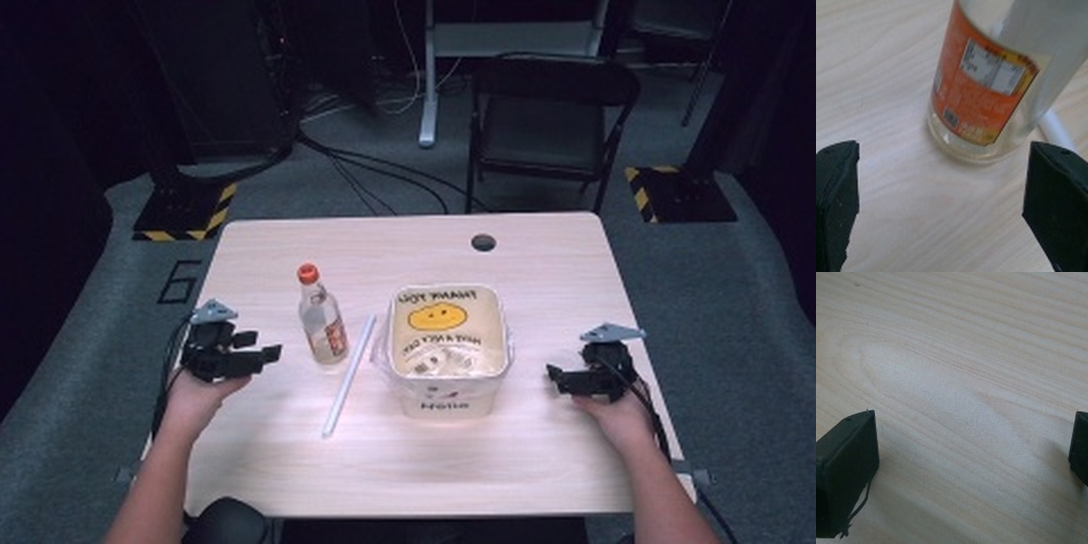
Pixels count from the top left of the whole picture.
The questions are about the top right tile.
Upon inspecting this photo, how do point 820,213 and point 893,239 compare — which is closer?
point 820,213

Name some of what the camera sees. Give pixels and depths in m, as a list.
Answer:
- bottle [1005,55]: 0.138 m
- white straw [1056,128]: 0.240 m

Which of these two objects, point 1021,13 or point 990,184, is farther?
point 990,184

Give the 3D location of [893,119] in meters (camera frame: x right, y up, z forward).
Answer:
(-0.037, 0.010, 0.221)

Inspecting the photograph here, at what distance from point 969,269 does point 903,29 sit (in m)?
0.18

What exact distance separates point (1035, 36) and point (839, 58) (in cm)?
15.5

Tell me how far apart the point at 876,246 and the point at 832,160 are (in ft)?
0.34

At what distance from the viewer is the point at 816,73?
0.753ft

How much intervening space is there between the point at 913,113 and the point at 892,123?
16mm

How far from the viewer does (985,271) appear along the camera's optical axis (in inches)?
7.27

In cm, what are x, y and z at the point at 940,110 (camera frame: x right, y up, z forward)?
(-0.7, 1.4, 18.7)

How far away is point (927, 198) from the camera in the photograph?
198mm

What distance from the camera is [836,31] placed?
252 millimetres

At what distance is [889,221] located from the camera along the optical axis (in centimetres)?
18.7

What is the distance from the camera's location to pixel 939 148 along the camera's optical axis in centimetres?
21.7

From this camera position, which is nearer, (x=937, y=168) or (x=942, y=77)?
(x=942, y=77)

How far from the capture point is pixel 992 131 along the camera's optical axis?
178 millimetres

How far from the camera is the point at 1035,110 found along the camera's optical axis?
171 millimetres
